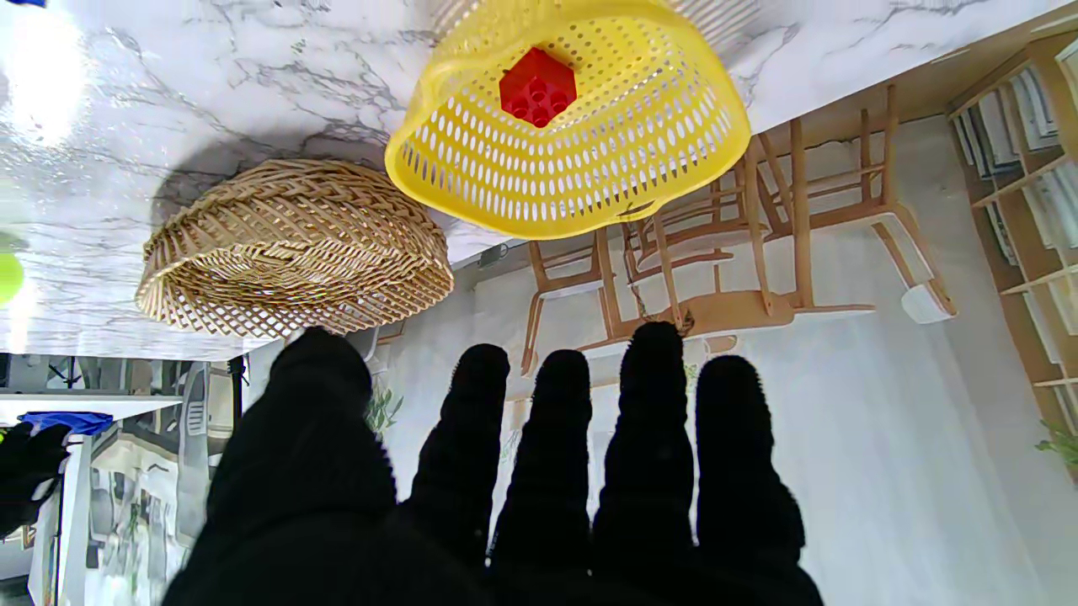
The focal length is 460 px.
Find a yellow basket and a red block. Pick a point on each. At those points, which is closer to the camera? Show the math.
Yellow basket: pixel (649, 135), depth: about 29.1 cm
Red block: pixel (536, 85), depth: about 25.0 cm
Depths: 25.0 < 29.1
Closer: red block
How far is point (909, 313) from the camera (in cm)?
56.1
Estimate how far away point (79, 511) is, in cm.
266.2
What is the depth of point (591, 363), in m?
0.717
